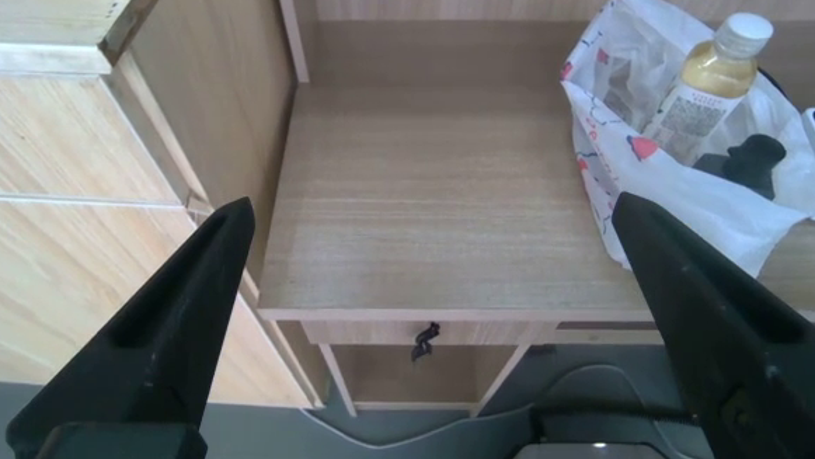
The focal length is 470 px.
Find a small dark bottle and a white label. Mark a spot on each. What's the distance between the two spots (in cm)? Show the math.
Small dark bottle: pixel (745, 167), depth ≈ 39.3 cm
White label: pixel (692, 111), depth ≈ 45.6 cm
Difference in the image plane ≈ 6.4 cm
Depth difference = 45.6 - 39.3 = 6.3 cm
Total distance = sqrt(difference in the image plane^2 + depth difference^2) = sqrt(6.4^2 + 6.3^2) = 9.0 cm
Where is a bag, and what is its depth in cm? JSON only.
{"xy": [643, 34], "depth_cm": 55.3}
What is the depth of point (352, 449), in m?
1.033
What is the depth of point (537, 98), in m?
0.606
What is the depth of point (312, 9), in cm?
63.9
